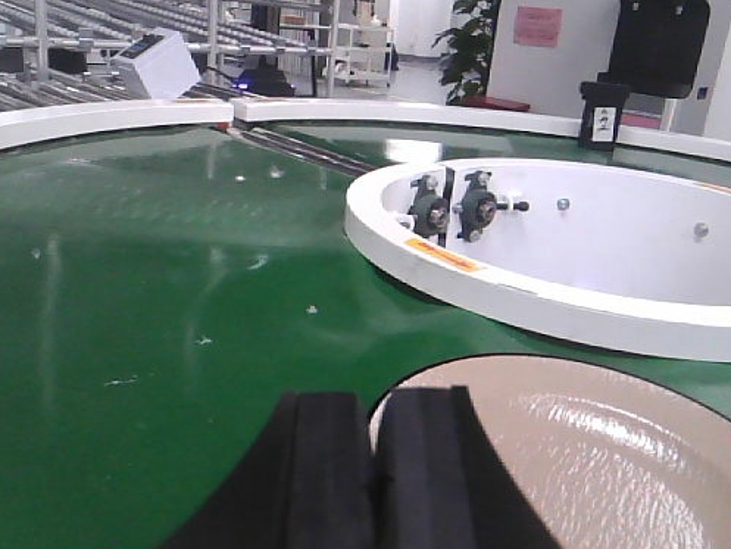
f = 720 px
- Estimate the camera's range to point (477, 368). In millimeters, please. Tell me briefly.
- It's about 424 millimeters away.
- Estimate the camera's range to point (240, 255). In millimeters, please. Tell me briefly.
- Point (240, 255) sits about 693 millimeters away.
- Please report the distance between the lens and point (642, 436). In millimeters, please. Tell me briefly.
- 398 millimeters.
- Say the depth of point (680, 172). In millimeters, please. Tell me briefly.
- Looks like 1349 millimeters.
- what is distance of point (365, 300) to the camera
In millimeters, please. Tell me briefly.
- Roughly 624 millimeters.
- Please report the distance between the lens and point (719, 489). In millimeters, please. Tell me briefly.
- 358 millimeters.
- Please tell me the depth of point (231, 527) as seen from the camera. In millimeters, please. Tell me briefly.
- Somewhere near 86 millimeters.
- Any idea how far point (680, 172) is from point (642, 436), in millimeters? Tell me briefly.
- approx 1079 millimeters
